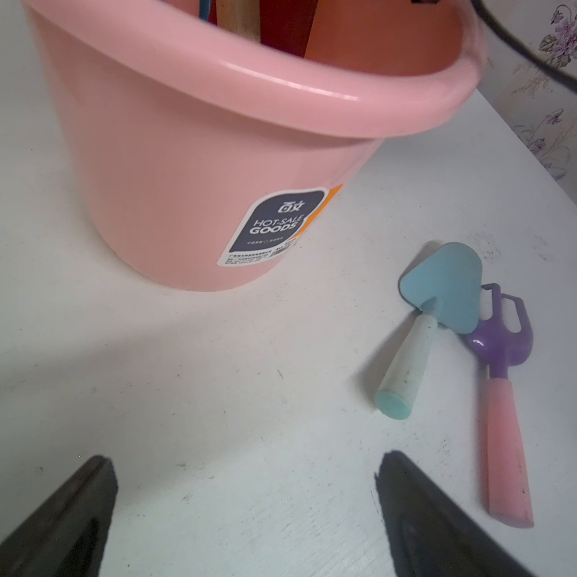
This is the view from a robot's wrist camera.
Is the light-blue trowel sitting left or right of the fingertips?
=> Right.
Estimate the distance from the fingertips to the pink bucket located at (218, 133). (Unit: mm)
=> 99 millimetres.
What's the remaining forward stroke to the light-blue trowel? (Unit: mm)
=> 223 millimetres.
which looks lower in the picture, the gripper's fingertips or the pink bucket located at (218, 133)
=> The gripper's fingertips.
